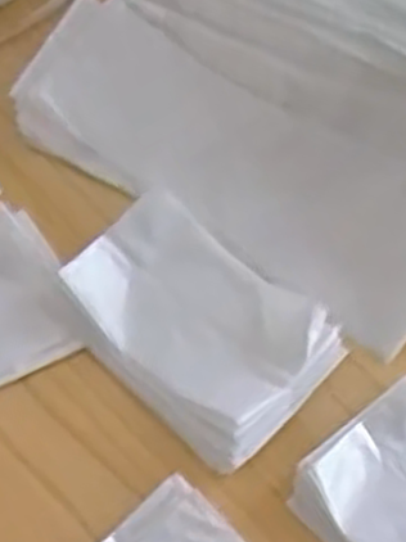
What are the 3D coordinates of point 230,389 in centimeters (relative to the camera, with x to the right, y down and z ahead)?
(1.3, 5.7, 49.6)

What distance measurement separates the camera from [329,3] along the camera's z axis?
1.799 feet

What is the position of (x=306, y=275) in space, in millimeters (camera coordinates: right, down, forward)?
(55, 2, 546)

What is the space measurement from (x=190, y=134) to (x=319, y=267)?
103 mm

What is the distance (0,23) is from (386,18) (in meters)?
0.235

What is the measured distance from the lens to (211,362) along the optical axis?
507mm

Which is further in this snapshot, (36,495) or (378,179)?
(378,179)

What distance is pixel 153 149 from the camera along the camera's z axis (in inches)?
22.24

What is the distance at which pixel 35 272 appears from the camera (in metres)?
0.522

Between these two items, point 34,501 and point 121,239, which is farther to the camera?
point 121,239

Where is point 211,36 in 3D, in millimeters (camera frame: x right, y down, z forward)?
(5, -130, 561)

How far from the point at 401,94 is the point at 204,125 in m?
0.109

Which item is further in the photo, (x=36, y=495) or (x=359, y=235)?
(x=359, y=235)

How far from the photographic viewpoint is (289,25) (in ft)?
1.807

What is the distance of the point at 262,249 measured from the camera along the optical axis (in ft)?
1.820

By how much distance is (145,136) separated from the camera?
565mm

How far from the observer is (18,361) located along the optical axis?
0.506m

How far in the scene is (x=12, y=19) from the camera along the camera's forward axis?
619 mm

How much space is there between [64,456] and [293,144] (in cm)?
20.5

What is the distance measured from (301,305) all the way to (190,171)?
0.106 metres

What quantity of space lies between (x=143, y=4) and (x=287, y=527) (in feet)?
0.950
